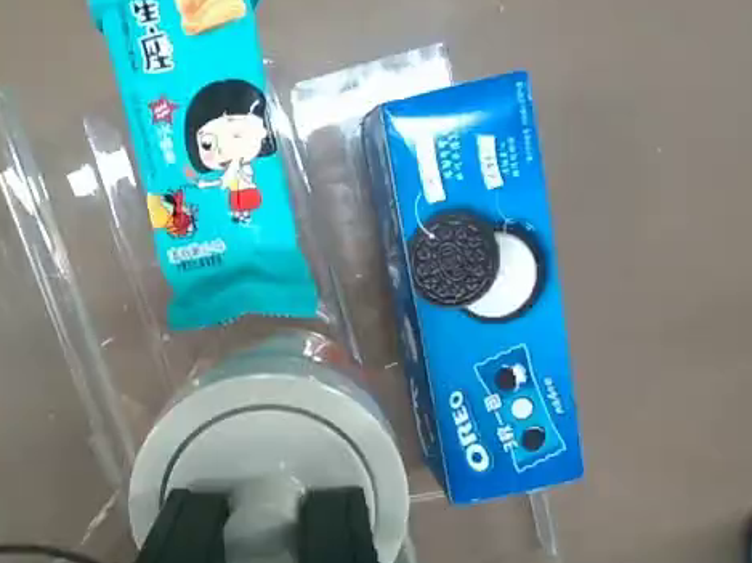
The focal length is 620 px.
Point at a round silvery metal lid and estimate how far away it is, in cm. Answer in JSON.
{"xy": [274, 430], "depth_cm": 16.5}
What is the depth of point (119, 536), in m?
0.36
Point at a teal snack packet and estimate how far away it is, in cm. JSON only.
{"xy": [175, 16], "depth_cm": 19.5}
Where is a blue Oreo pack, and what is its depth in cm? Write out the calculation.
Location: (452, 153)
Edges: (442, 91), (517, 491)
Size in pixels = √((517 - 442)² + (491 - 91)²) = 407 px
True size ≈ 17.2 cm
Depth = focal length · true size / size in pixels = 620 · 17.2 / 407 = 26.2 cm
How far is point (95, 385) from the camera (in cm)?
34.4
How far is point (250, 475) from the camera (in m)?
0.17
